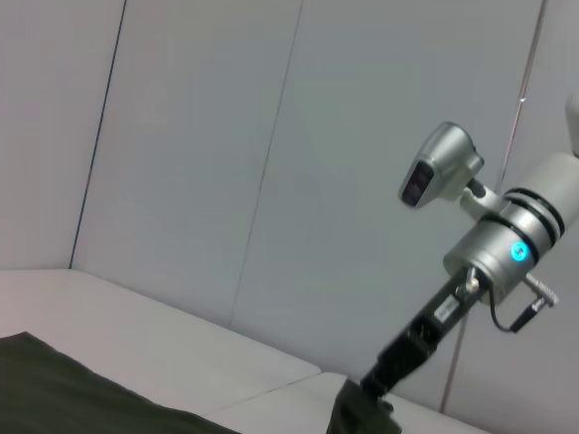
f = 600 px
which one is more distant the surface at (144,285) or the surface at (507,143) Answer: The surface at (144,285) lies farther out.
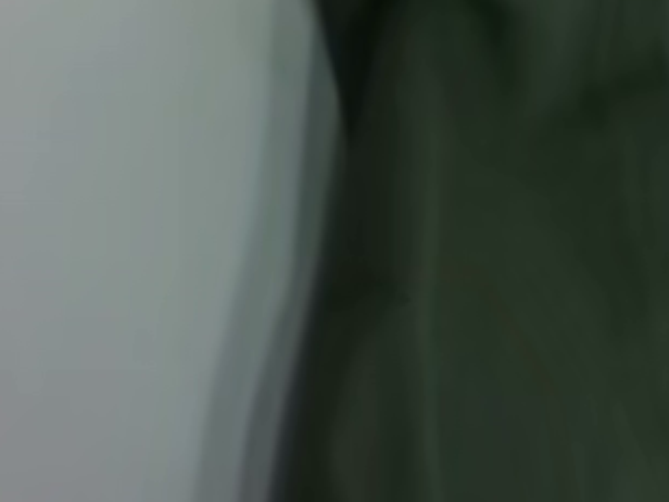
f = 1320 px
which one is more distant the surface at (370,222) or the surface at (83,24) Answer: The surface at (370,222) lies farther out.
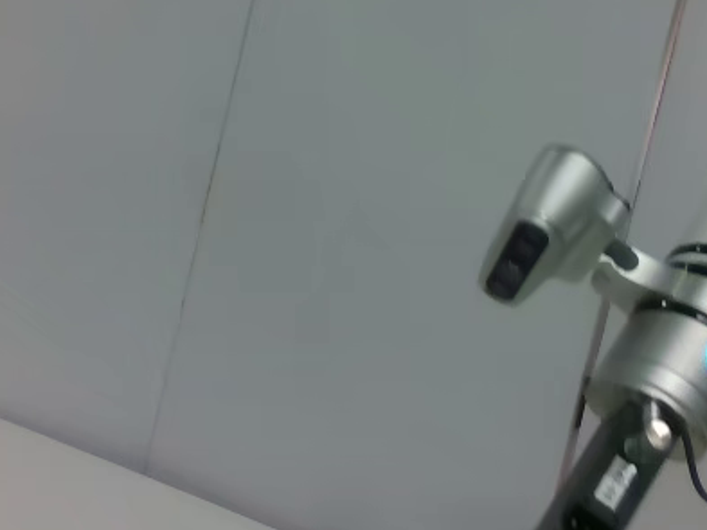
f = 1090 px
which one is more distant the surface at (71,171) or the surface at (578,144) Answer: The surface at (71,171) lies farther out.
